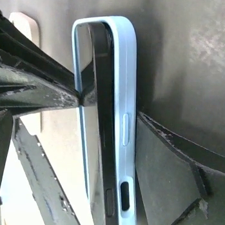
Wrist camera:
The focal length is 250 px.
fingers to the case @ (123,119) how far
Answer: 3.4 centimeters
